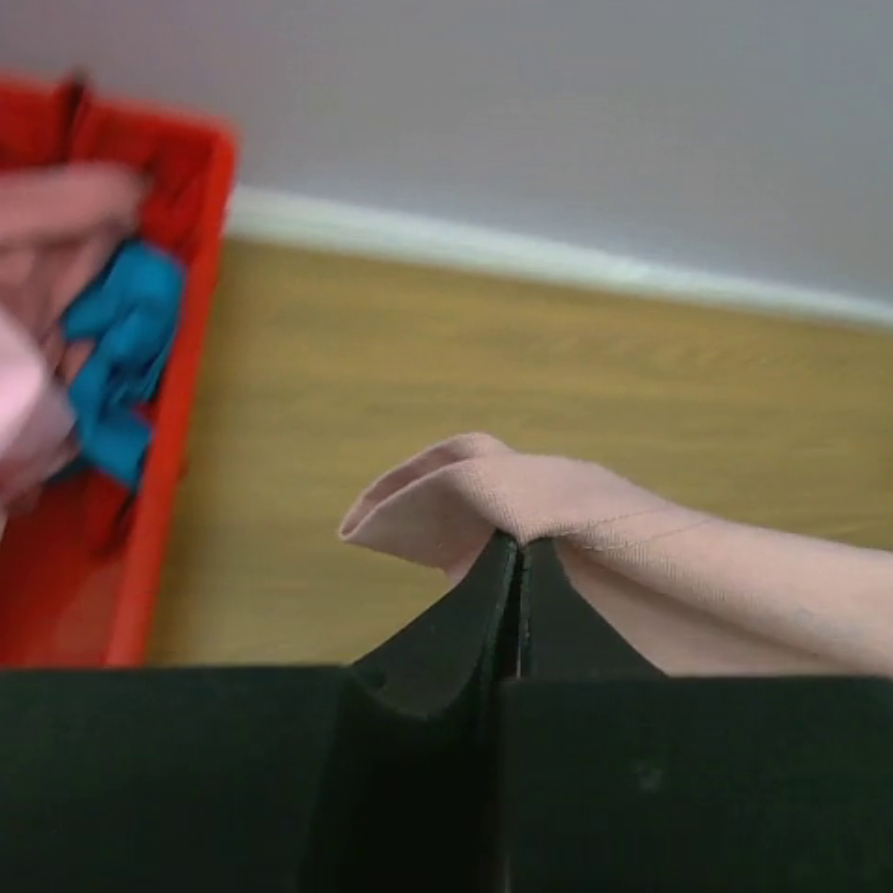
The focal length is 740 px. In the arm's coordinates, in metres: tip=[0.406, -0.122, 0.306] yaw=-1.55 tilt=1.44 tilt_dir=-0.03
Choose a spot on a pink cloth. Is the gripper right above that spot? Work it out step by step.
Pink cloth: at (10, 414)
Spot straight below the gripper: (522, 545)
Error right in the image: about -0.174 m
Error up in the image: about 0.116 m
Image right, in the arm's axes = (cos(yaw), sin(yaw)) = (cos(-1.55), sin(-1.55)) = (0.021, -1.000)
Image up, in the arm's axes = (-sin(yaw), cos(yaw)) = (1.000, 0.021)
Move = error right * image right + error up * image up = -0.174 * (0.021, -1.000) + 0.116 * (1.000, 0.021) = (0.112, 0.176) m
New position = tip + move = (0.406, -0.122) + (0.112, 0.176) = (0.518, 0.054) m
Length of the move = sqrt(0.112^2 + 0.176^2) = 0.209 m
Lined up (within 0.02 m)? 0.209 >= 0.02, so no
